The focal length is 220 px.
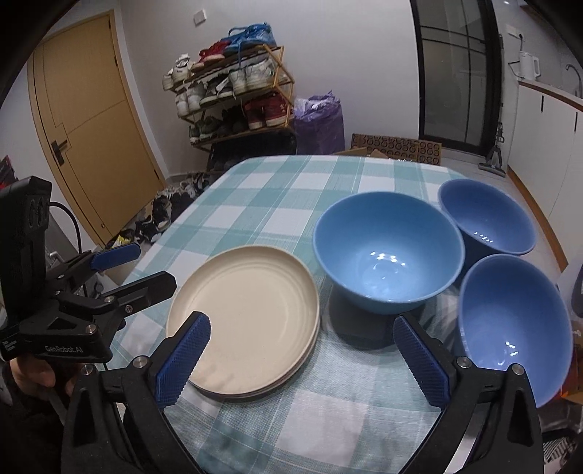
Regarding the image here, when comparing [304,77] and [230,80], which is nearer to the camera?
[230,80]

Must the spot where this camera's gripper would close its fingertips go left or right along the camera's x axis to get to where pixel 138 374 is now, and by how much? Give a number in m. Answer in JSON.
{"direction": "left", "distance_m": 0.060}

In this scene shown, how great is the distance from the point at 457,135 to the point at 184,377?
2072 mm

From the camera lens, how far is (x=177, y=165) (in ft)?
5.835

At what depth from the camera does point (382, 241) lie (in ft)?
0.983

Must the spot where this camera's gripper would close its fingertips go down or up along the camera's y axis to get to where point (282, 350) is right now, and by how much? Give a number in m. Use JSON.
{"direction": "down", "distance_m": 0.072}

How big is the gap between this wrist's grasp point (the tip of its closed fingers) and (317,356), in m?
0.131

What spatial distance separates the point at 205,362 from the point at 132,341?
16.4 cm

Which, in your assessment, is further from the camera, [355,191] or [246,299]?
[355,191]

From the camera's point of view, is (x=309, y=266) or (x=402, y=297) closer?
(x=402, y=297)

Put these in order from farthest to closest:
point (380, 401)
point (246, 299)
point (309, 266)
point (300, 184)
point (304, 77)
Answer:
point (304, 77) > point (300, 184) > point (309, 266) > point (246, 299) > point (380, 401)

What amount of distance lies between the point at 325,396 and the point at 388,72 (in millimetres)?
1238

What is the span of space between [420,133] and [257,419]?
198.2 centimetres

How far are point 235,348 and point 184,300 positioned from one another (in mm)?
106

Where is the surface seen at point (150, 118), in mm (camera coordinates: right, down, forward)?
(-1395, -1230, 1429)

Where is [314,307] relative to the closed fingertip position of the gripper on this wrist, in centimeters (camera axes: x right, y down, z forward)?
(1.3, 2.4, 11.1)

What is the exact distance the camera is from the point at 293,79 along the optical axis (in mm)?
928

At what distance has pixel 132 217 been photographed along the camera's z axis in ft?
5.294

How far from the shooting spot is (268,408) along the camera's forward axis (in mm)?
194

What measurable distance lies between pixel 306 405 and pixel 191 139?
1410 millimetres

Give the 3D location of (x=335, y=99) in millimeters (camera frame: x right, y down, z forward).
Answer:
(158, -715, 866)

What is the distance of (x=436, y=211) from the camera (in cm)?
23.7

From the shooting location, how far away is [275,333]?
9.81 inches

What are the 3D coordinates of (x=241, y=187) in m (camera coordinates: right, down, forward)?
(-0.153, -0.166, 0.541)

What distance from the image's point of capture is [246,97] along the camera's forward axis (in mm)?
925

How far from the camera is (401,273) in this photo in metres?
0.273

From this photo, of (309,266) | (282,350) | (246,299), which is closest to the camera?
(282,350)
